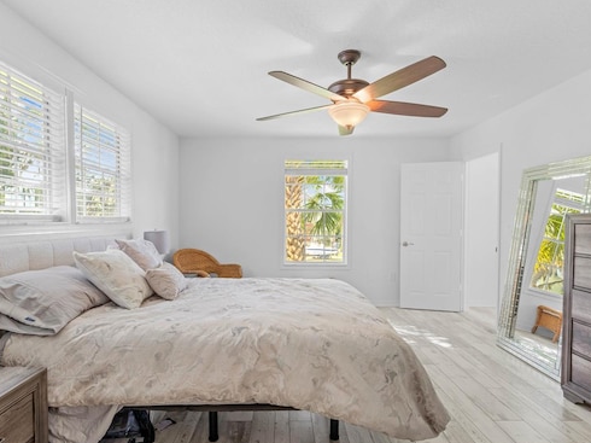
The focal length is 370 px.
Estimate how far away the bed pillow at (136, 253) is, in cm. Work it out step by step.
Opposite edges: (116, 239), (150, 269)
Real size: about 35.8 cm
Size in the image = sqrt((150 - 116)^2 + (269 - 239)^2) = 45 px
Depth = focal length * real size / size in the image = 370 * 35.8 / 45 = 294.4 cm
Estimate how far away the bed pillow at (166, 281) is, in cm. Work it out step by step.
Opposite edges: (147, 270), (176, 298)
Real size: about 28.1 cm
Size in the image = sqrt((176 - 147)^2 + (298 - 270)^2) = 40 px
Depth = focal length * real size / size in the image = 370 * 28.1 / 40 = 259.9 cm
